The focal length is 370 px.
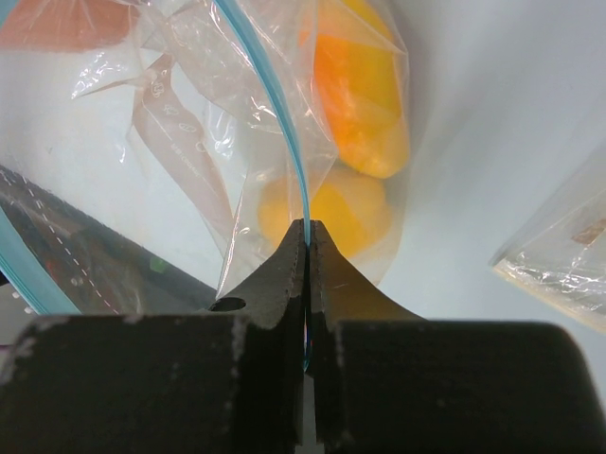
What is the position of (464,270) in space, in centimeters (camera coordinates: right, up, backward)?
(11.2, -2.9, -26.2)

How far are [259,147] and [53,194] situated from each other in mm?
295

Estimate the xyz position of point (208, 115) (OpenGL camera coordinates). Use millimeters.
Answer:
(-85, 98, -317)

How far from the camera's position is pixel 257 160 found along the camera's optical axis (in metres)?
0.31

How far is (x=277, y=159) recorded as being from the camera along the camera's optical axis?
0.29 m

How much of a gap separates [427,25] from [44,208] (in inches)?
17.72

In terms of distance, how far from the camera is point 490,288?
0.847ft

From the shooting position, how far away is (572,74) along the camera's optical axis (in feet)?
0.70

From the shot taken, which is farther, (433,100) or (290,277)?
(433,100)

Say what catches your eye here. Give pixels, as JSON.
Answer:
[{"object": "clear crinkly zip-top bag", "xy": [181, 124]}]

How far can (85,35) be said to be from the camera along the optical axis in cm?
33.2

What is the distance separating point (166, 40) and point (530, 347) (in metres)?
0.35

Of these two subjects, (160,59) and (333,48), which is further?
(160,59)

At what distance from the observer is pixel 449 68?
23.6 centimetres

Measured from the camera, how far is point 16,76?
15.11 inches

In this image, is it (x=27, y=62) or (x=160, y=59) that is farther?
(x=27, y=62)

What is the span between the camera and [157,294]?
0.41m

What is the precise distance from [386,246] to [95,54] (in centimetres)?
31.9
